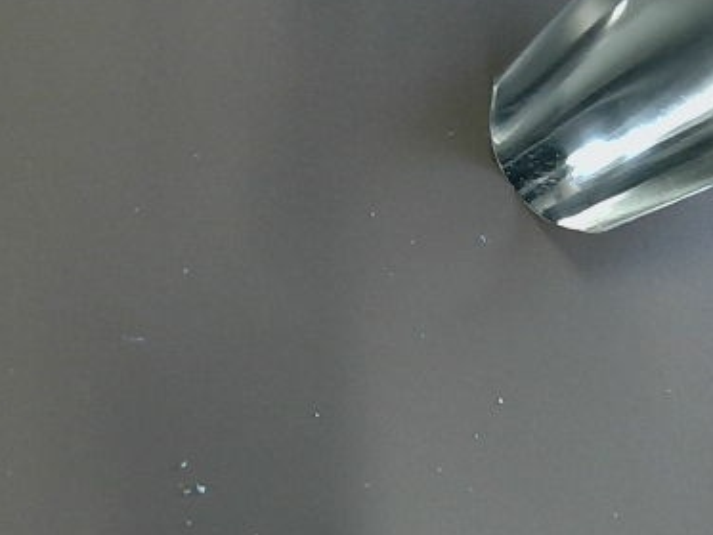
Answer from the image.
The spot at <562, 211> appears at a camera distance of 32.6cm.
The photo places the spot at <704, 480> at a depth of 32.5cm.
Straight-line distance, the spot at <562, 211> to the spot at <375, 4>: 10.9cm.
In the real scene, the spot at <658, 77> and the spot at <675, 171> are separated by 3.5cm, point to point.
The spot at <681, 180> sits 31.1cm from the camera.
